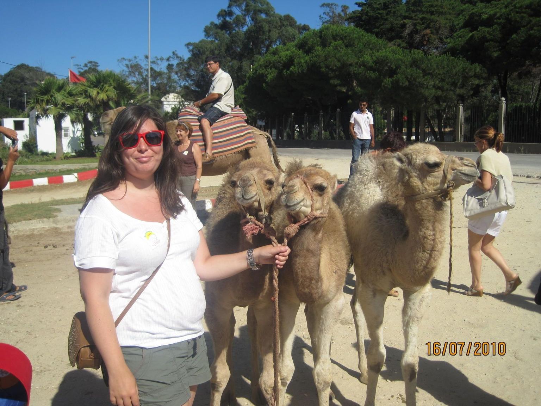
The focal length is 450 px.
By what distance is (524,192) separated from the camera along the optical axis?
10336 mm

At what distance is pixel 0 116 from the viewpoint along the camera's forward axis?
59281 millimetres

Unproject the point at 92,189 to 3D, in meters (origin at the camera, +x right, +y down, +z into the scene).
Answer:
(-0.90, -0.07, 2.28)

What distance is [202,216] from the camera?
337 inches

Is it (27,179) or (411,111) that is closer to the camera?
(27,179)

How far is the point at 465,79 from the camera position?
2583 centimetres

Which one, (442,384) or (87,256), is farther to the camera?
(442,384)

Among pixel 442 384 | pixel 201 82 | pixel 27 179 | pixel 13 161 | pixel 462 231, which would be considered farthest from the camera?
pixel 201 82

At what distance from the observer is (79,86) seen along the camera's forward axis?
29359 mm

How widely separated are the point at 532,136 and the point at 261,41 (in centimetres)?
3359

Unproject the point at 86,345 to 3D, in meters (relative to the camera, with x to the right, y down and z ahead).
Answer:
(-0.90, 0.69, 2.20)

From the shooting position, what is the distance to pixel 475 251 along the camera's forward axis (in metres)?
5.78

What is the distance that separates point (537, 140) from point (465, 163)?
23327 mm

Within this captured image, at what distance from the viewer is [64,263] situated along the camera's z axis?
7355 millimetres

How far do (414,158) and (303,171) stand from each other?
3.25 feet

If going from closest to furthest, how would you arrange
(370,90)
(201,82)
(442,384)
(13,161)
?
(442,384) → (13,161) → (370,90) → (201,82)

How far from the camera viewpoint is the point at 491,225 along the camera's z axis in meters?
5.71

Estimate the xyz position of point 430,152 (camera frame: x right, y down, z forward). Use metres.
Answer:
(1.22, -0.39, 3.44)

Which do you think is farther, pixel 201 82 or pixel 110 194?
pixel 201 82

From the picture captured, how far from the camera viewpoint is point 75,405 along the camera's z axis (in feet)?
12.3

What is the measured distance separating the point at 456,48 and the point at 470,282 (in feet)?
85.0

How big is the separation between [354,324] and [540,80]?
105ft

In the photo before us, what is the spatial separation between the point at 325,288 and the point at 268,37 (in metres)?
49.8
